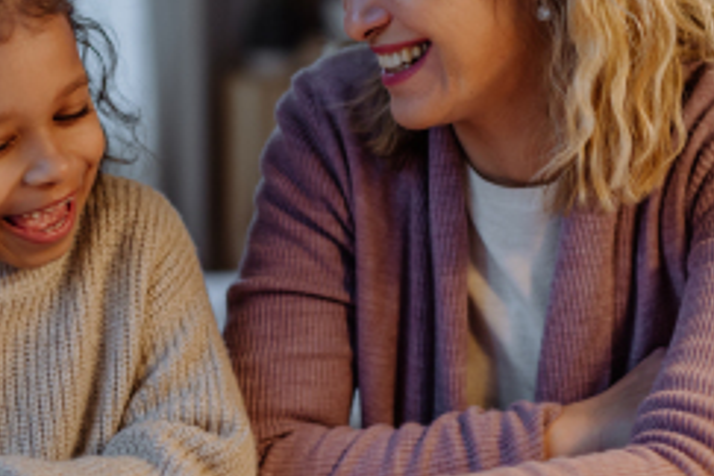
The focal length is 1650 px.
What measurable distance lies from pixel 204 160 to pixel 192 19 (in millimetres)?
364

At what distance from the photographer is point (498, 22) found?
1356 mm

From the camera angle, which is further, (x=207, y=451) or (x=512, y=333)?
(x=512, y=333)

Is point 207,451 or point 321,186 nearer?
point 207,451

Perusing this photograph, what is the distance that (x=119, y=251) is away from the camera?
1270mm

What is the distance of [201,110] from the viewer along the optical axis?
4220 millimetres

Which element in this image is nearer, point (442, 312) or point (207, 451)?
point (207, 451)

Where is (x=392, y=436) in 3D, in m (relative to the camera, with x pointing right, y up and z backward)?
(0.03, -0.15, -1.28)

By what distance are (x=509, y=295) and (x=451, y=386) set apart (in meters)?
0.10

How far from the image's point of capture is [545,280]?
1.43 m

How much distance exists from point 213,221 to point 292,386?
3031 millimetres

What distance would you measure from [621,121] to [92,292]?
431mm

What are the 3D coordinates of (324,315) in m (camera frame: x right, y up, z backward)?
(-0.03, -0.07, -1.41)

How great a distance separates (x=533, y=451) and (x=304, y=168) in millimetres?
347

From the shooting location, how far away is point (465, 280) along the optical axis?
55.7 inches

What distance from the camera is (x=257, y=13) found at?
4190 millimetres

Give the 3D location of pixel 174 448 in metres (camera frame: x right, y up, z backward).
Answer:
(-0.13, -0.15, -1.16)

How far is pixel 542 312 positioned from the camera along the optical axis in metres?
1.43

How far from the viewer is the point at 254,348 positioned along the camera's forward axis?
1.37m

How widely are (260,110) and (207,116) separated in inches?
8.2

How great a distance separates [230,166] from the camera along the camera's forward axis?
430cm
